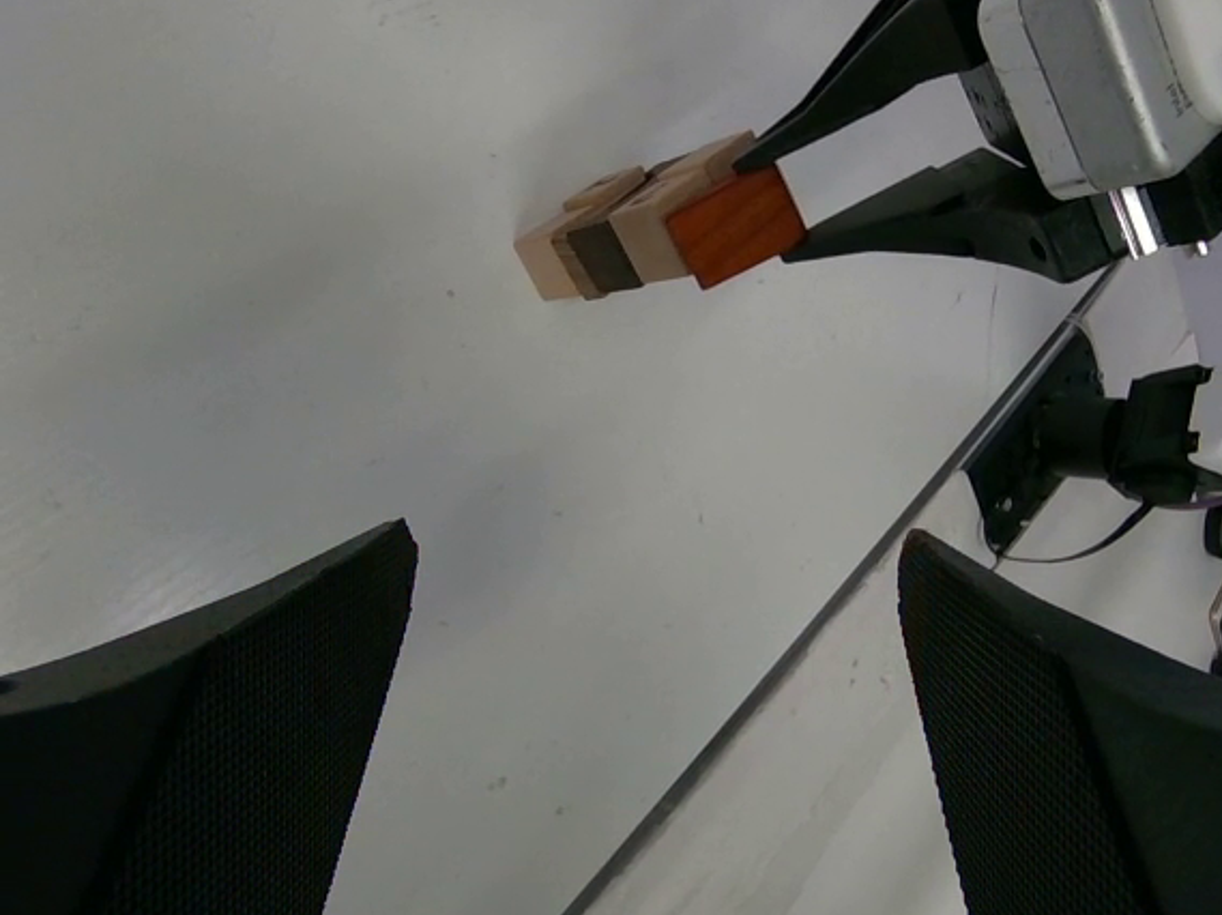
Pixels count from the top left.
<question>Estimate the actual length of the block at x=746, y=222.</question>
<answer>4.1 cm</answer>
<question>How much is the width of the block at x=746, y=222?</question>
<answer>2.9 cm</answer>
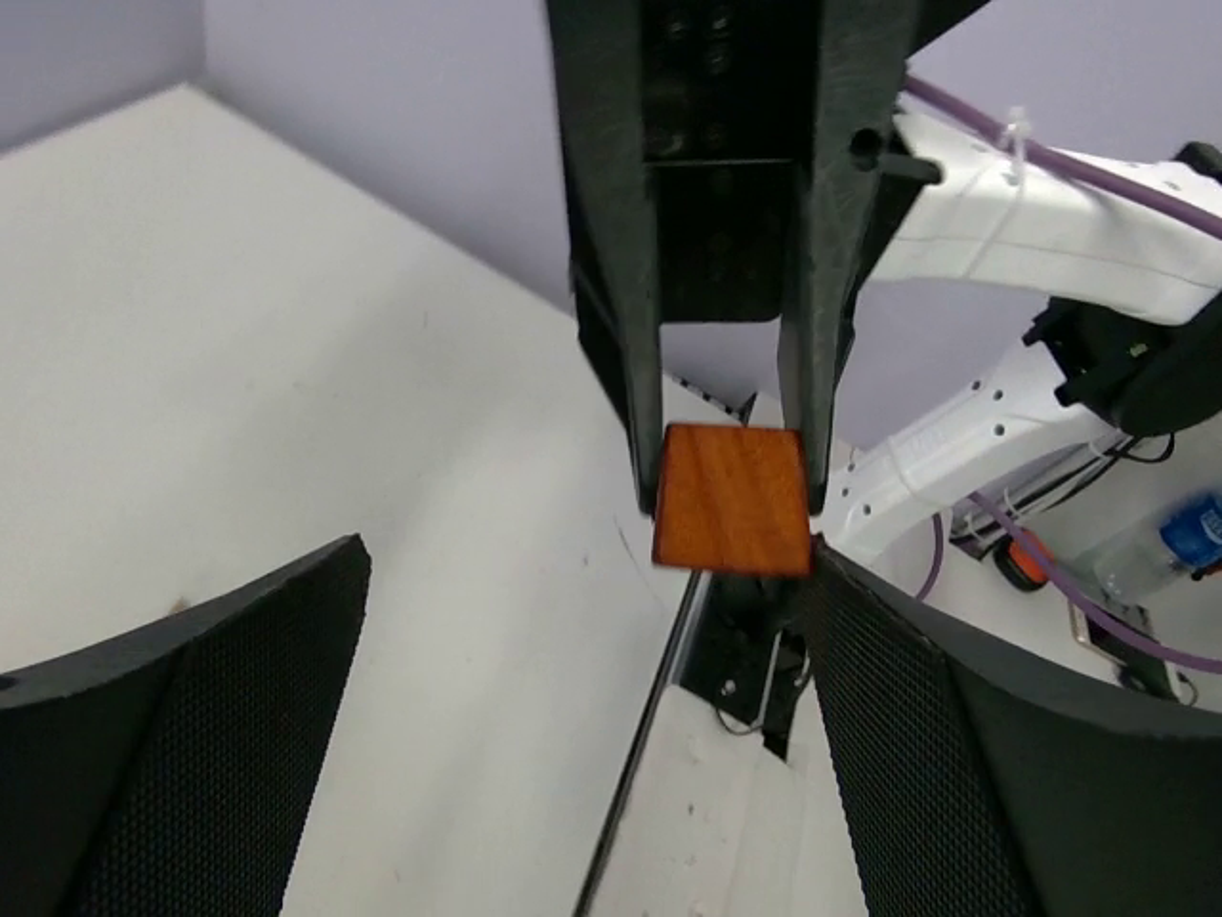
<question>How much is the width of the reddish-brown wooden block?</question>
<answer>2.9 cm</answer>
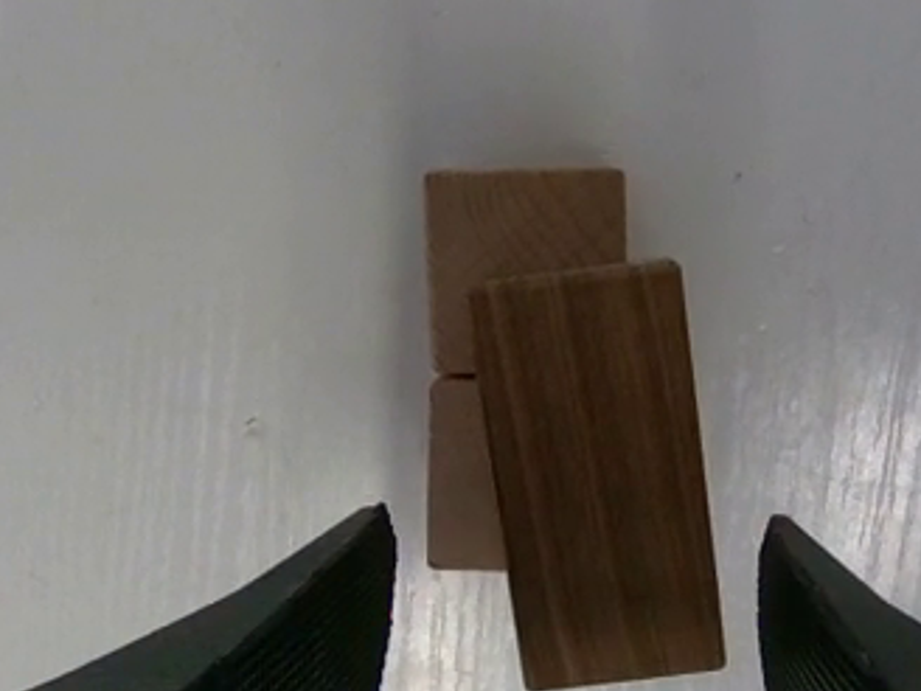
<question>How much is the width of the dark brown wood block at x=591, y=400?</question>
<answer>2.8 cm</answer>
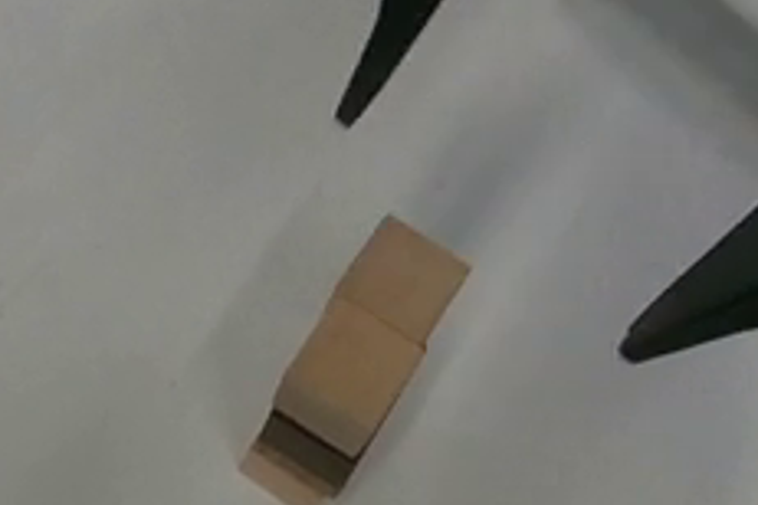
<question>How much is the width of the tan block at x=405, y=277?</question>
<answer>2.9 cm</answer>
